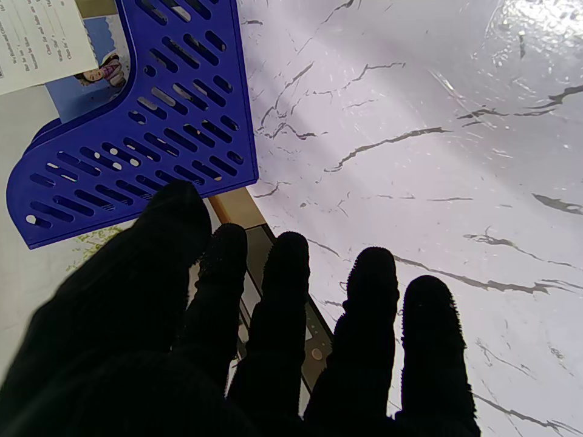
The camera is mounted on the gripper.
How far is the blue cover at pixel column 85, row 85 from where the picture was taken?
Depth: 43.5 centimetres.
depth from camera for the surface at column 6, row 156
77.4 centimetres.
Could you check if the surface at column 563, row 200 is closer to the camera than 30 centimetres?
Yes.
